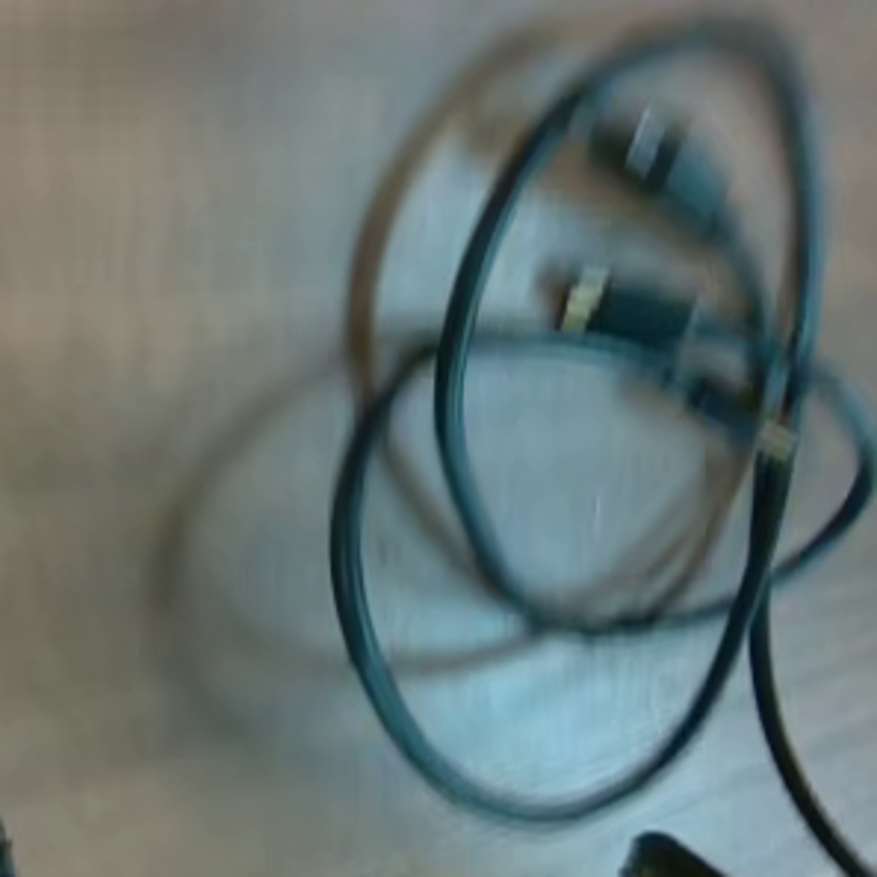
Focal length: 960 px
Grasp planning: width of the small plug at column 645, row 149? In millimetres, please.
Best guess: 17 millimetres.
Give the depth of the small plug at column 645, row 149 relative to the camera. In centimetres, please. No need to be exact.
Roughly 21 centimetres.
